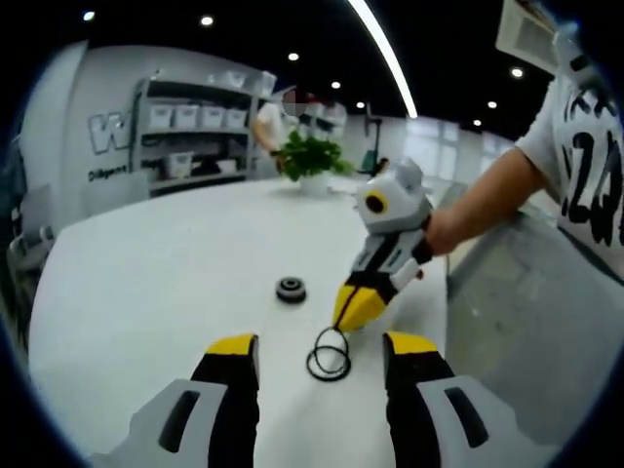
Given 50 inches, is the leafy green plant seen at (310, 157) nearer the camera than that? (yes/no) yes
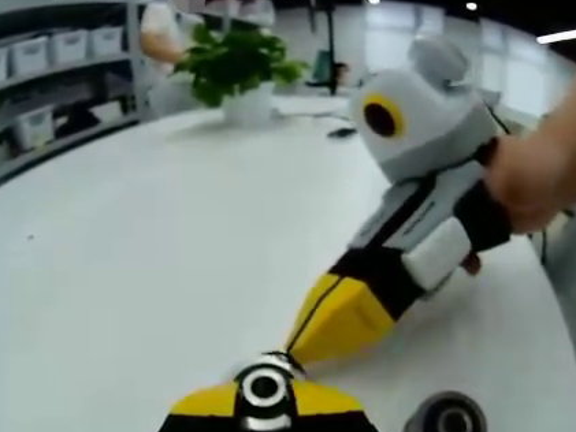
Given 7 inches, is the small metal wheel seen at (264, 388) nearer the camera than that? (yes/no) yes
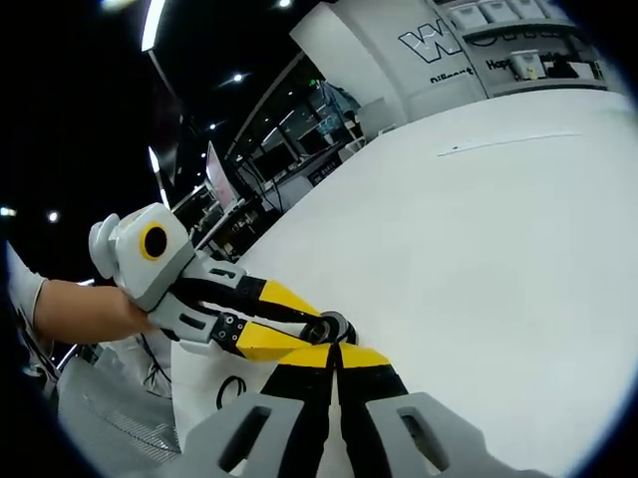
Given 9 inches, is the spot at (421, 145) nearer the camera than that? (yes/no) no
